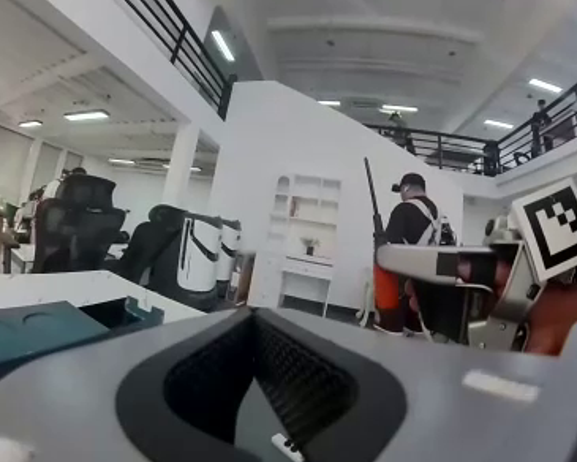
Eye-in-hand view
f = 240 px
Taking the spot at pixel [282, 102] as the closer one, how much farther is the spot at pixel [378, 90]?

2.84 m

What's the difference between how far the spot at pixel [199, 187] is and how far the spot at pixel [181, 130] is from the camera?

2.44 m

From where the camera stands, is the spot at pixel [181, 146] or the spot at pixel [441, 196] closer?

the spot at pixel [181, 146]

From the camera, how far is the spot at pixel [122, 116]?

3.36 m

